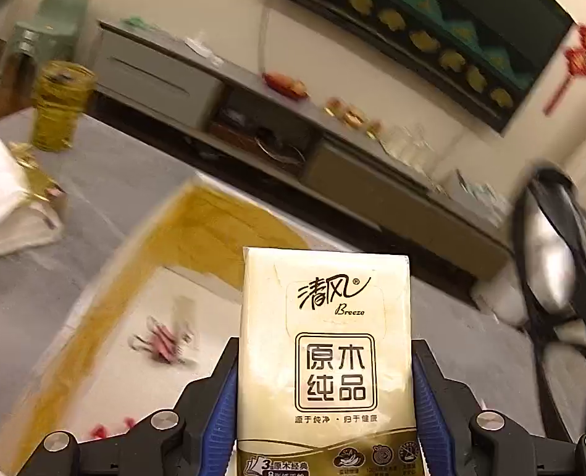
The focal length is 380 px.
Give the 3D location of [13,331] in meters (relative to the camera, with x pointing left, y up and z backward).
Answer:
(0.231, -0.073, -0.242)

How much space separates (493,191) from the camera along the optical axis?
194.9 cm

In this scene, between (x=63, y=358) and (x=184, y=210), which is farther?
(x=184, y=210)

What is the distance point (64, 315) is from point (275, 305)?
0.886 ft

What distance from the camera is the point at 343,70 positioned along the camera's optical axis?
1676 mm

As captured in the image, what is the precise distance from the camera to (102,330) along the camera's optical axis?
0.239 meters

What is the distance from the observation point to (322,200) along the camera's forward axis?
163.9 centimetres

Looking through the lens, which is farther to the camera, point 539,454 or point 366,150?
point 366,150

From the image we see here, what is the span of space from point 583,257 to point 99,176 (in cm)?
52.6

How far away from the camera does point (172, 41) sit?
1485 millimetres

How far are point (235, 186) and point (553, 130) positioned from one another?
177.8 centimetres

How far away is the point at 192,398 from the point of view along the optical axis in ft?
0.276

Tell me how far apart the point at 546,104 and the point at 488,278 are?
1048mm

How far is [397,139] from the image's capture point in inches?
67.71

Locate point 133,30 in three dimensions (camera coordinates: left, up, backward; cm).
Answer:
(70.5, 89.1, -135.9)

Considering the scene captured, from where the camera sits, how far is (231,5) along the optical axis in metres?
1.522
